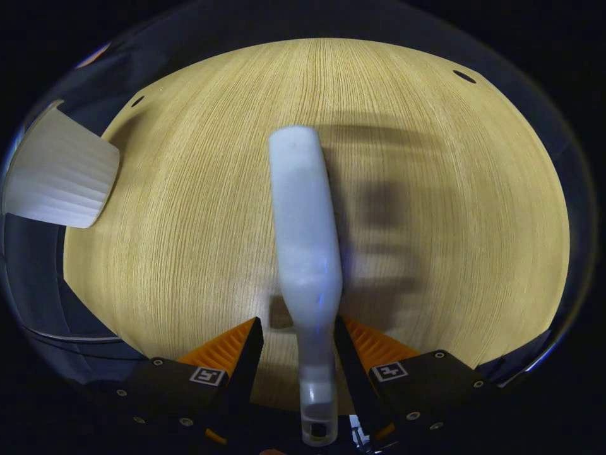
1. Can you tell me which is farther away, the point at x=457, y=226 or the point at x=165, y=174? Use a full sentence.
Between the point at x=457, y=226 and the point at x=165, y=174, the object deeper in the scene is the point at x=165, y=174.
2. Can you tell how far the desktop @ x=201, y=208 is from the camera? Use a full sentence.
Along the camera's viewing axis, the desktop @ x=201, y=208 is 17.6 cm out.
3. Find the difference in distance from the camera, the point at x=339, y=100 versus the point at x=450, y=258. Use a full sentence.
The point at x=339, y=100 is farther from the camera than the point at x=450, y=258 by 4.6 cm.
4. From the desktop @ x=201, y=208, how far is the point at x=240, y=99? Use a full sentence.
From the desktop @ x=201, y=208 to the point at x=240, y=99 it is 16.8 cm.
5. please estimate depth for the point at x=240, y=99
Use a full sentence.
The distance between the lens and the point at x=240, y=99 is 19.9 cm.
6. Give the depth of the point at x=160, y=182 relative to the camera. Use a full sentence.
From the viewpoint of this photo, the point at x=160, y=182 is 19.6 cm away.
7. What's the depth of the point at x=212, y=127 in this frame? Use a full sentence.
The image puts the point at x=212, y=127 at a depth of 19.6 cm.
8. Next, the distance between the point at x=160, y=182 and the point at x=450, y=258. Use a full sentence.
A string stretched from the point at x=160, y=182 to the point at x=450, y=258 would measure 31.8 cm.
